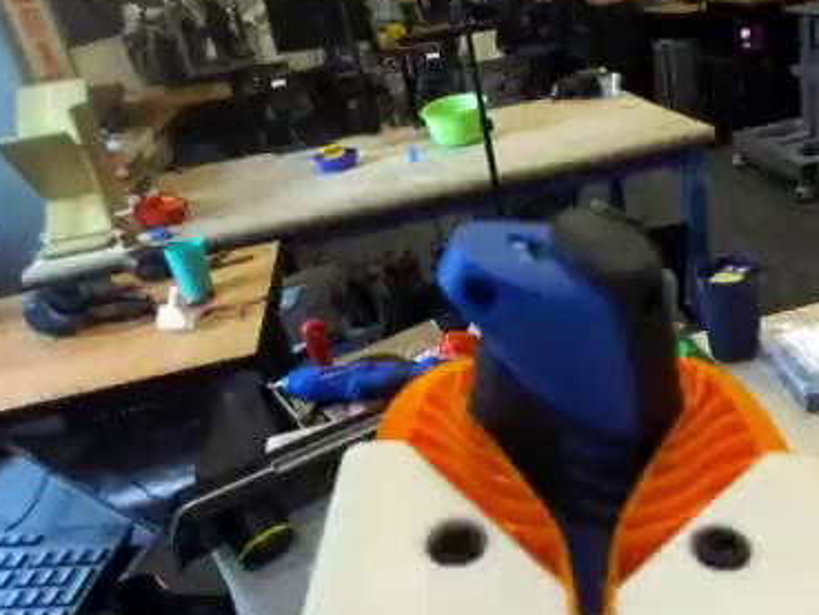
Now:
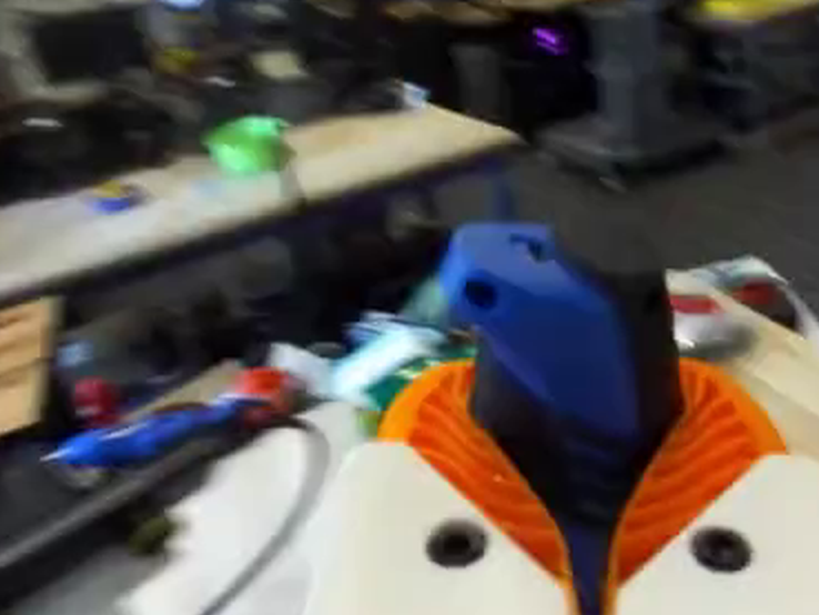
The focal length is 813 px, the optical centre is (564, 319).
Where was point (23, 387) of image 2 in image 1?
[249, 320]
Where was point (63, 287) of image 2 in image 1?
[284, 235]
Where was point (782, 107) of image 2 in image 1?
out of view
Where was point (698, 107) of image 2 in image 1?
out of view
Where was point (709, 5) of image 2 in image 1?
out of view
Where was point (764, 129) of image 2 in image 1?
out of view
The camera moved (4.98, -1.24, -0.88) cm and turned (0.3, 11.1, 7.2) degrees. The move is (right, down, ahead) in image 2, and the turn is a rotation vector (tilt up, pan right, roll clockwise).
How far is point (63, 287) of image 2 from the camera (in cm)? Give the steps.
In image 1: (284, 235)
Lens distortion: small
With the camera's turn undone = (284, 235) rotated by (-0.3, -11.1, -7.2) degrees = (84, 281)
Shift in x = 84 - 63 = 21 px
Pixels from centre = 84 - 564 = -480 px
Depth = (focal length * move right - pixels from centre * move ahead) / shift = (813 * 4.98 - (-480) * (-0.88)) / 21 = (4048.74 - 422.4) / 21 = 3626.34 / 21 = 172.7 cm
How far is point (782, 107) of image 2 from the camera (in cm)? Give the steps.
In image 1: out of view, so can't triangulate
Estimated depth ≈ 458.8 cm
